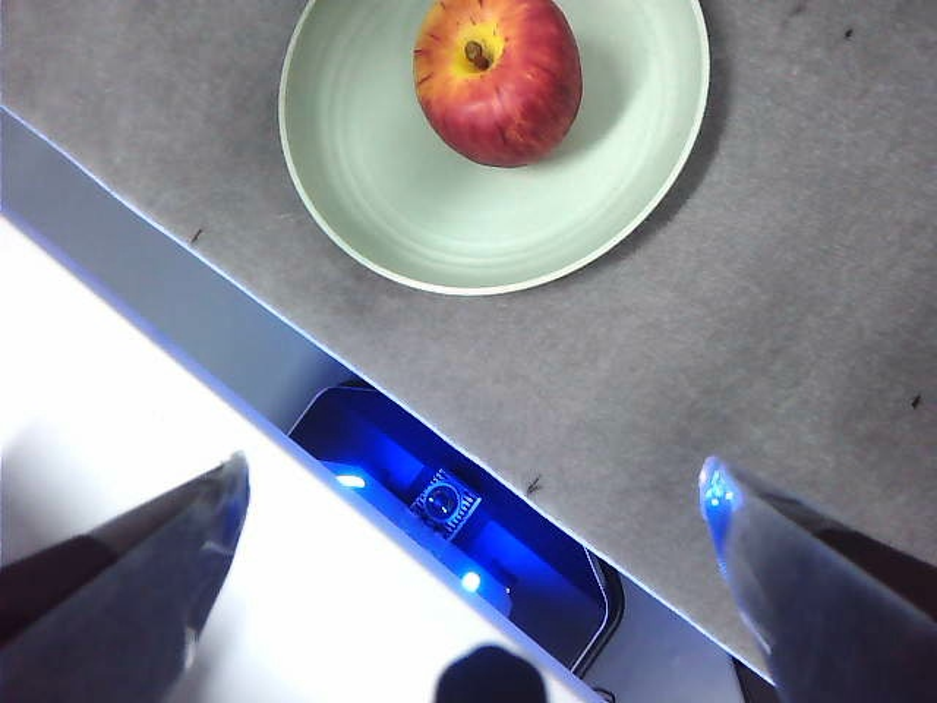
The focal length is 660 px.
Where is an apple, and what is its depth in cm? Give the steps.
Location: (495, 62)
Endpoints: (415, 83), (581, 83)
Apparent span = 581 - 415 = 166 px
True span ~ 6.8 cm
Depth = focal length * true span / apparent span = 660 * 6.8 / 166 = 27.0 cm
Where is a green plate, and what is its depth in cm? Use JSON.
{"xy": [444, 223], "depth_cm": 32.1}
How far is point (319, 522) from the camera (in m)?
0.32
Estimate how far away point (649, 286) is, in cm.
30.3
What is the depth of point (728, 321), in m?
0.29
